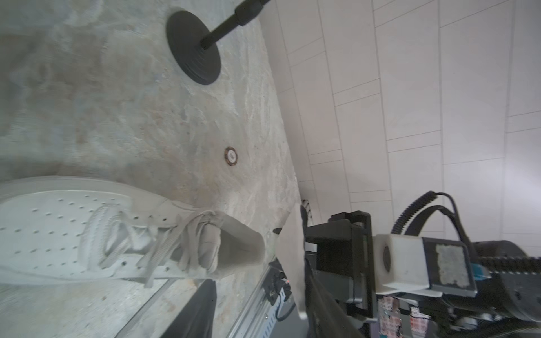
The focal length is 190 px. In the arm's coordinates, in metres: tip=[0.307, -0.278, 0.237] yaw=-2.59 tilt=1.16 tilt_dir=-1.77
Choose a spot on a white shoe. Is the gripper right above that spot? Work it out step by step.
White shoe: at (83, 229)
Spot straight below the gripper: (130, 263)
Error right in the image ≈ -0.033 m
Error up in the image ≈ 0.028 m
Image right, in the arm's axes = (cos(yaw), sin(yaw)) = (cos(-2.59), sin(-2.59)) = (-0.852, -0.524)
Image up, in the arm's axes = (-sin(yaw), cos(yaw)) = (0.524, -0.852)
Move = error right * image right + error up * image up = -0.033 * (-0.852, -0.524) + 0.028 * (0.524, -0.852) = (0.043, -0.007) m
Target = tip + move = (0.307, -0.278) + (0.043, -0.007) = (0.350, -0.285) m
Distance to move = sqrt(0.043^2 + (-0.007)^2) = 0.044 m
Lined up (within 0.02 m)? 0.044 >= 0.02, so no
